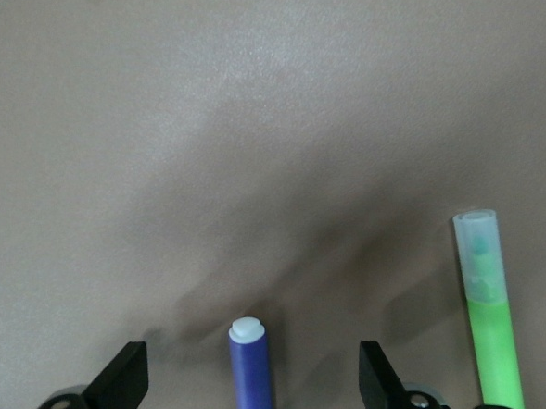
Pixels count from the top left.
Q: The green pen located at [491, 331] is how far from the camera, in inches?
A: About 5.7 inches.
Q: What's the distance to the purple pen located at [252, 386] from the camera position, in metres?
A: About 0.152 metres.
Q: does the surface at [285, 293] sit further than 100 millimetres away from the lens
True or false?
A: True.
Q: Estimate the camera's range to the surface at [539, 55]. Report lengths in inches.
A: About 5.2 inches.
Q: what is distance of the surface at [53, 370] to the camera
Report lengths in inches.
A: About 6.2 inches.
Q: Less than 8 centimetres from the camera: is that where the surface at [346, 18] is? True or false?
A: False.
